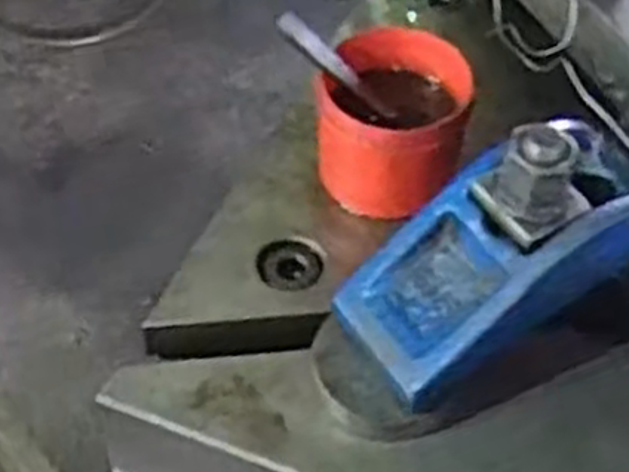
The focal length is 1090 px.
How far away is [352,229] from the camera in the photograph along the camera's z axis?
584 mm

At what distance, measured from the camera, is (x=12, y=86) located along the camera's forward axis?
76.82 inches

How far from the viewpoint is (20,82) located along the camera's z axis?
195.5cm

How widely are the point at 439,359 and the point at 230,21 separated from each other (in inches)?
62.40

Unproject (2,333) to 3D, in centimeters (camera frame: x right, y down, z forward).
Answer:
(-46.3, 14.4, 165.9)

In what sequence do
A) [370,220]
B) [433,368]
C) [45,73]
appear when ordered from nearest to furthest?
[433,368] < [370,220] < [45,73]

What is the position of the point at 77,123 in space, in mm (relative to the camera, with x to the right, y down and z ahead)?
(-391, -185, 1838)

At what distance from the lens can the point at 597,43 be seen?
591 millimetres

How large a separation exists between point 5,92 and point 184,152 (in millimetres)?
387

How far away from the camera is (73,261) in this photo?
62.63 inches

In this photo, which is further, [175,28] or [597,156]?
[175,28]

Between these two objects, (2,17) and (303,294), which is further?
(2,17)

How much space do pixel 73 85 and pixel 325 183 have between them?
139.0 centimetres

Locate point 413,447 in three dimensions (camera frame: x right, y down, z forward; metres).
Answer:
(0.044, 0.094, 0.484)

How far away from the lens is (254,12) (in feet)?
6.485

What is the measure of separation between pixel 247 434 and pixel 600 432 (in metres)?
0.161

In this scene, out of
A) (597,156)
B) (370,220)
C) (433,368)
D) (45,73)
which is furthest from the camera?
(45,73)

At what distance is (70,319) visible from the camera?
5.198ft

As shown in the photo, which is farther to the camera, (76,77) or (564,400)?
(76,77)

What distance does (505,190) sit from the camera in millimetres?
467

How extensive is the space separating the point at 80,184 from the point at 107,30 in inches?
19.88

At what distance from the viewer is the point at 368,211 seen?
58.2cm

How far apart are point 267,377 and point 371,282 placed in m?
0.069
